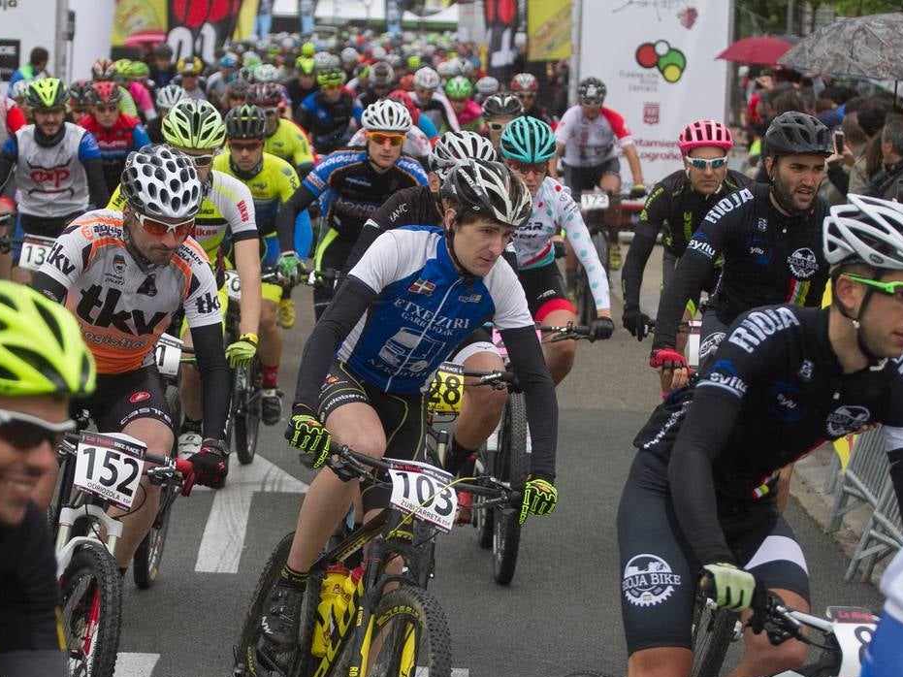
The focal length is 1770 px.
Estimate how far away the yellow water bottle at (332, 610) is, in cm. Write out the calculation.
Edges: (341, 564), (318, 657)
Physical size ≈ 30.7 cm
Size in pixels = √((341 − 318)² + (657 − 564)²) = 96 px
Distance from the camera = focal length × physical size / size in pixels = 1770 × 30.7 / 96 = 566.0 cm
